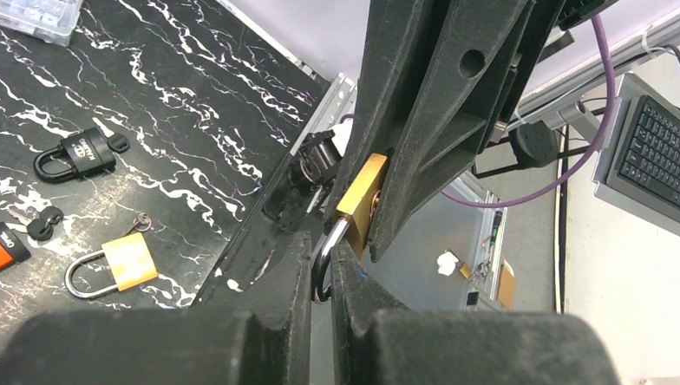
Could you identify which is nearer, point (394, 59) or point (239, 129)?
point (394, 59)

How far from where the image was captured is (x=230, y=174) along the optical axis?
0.62m

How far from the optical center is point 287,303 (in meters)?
0.08

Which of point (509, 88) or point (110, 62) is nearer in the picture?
point (509, 88)

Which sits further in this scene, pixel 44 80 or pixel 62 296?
pixel 44 80

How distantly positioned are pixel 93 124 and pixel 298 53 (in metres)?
0.44

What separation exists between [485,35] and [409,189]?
5.9cm

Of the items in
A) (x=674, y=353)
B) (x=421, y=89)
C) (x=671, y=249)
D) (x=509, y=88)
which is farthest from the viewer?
(x=671, y=249)

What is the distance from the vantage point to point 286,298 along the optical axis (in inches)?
3.21

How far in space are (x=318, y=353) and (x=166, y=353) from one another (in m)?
0.62

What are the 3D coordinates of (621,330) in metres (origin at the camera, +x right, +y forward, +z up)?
(1.516, 2.032, -0.746)

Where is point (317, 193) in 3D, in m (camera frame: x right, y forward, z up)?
(-0.041, 0.686, -0.003)

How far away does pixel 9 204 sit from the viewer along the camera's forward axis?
0.44 meters

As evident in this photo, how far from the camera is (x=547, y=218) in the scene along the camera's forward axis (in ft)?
8.60

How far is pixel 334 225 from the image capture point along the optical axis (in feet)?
0.47

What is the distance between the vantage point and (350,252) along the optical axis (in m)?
0.12

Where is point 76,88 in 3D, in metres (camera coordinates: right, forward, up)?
(-0.384, 0.530, 0.152)

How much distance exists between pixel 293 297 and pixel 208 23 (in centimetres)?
74.2

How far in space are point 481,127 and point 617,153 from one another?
1.736 feet

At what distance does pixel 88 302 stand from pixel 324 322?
345 millimetres

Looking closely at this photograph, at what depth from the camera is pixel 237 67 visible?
0.70 m

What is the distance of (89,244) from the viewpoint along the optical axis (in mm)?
475

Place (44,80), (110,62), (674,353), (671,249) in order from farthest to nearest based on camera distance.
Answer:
(671,249)
(674,353)
(110,62)
(44,80)
